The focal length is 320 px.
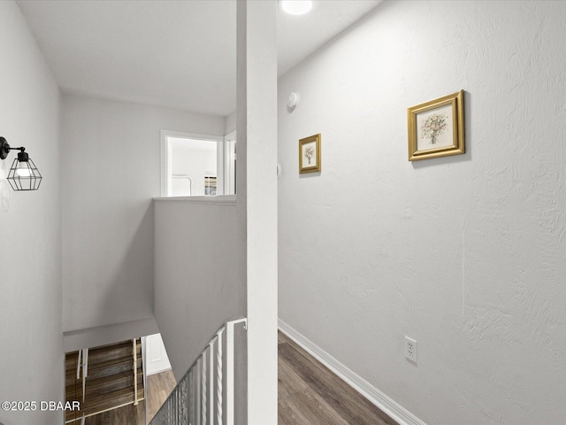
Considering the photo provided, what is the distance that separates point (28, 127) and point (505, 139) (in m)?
2.72

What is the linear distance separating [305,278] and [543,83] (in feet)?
6.36

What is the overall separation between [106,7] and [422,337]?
2638 mm

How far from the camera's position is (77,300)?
11.7 ft

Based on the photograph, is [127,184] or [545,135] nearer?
[545,135]

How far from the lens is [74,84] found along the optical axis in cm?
321

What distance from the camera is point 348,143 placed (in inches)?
84.6

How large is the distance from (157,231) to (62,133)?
1470 millimetres

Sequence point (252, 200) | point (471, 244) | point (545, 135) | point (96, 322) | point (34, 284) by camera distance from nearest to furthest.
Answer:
point (252, 200) < point (545, 135) < point (471, 244) < point (34, 284) < point (96, 322)

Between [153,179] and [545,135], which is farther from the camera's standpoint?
[153,179]

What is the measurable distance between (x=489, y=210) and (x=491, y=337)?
537 millimetres

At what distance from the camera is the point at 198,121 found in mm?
4238

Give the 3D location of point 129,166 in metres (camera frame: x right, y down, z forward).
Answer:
(-1.82, -0.55, 3.79)

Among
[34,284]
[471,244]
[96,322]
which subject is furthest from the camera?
[96,322]

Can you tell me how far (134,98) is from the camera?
3.66 meters

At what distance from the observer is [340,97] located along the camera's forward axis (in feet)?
7.23

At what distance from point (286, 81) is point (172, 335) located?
236cm

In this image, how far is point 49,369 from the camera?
8.53 ft

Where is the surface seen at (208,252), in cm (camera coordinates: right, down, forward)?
(-37, 20, 157)

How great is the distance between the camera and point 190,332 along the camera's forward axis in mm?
1936

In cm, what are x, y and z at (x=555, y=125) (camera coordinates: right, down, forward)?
(97, -31, 113)

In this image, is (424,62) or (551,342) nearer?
(551,342)

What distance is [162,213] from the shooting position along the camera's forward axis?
315cm
